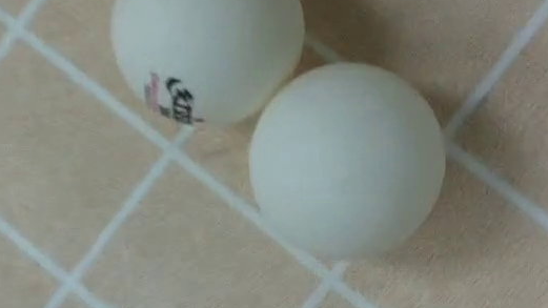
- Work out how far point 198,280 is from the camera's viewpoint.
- 0.22m.
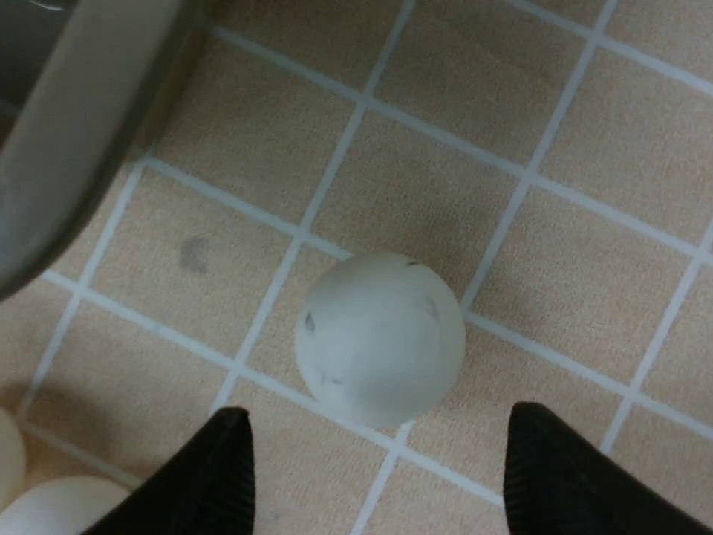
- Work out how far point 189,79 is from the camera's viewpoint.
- 0.18m.
